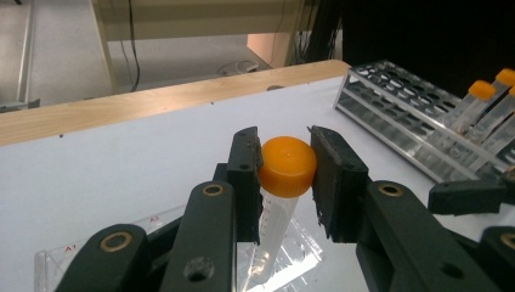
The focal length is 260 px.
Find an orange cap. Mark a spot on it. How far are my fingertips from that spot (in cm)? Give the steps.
Where the fingertips would meet: pixel (280, 150), depth ~ 11.2 cm
Orange cap: pixel (481, 89), depth ~ 27.6 cm
Forward = object depth - fingertip depth = 27.6 - 11.2 = 16.4 cm
Right of the fingertips ~ 22.7 cm
Down from the fingertips ~ -6.2 cm
Distance = sqrt(forward**2 + right**2 + down**2) = sqrt(16.4**2 + 22.7**2 + (-6.2)**2) = 28.7 cm
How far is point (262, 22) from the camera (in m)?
1.61
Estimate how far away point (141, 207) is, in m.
0.26
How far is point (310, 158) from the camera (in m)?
0.10
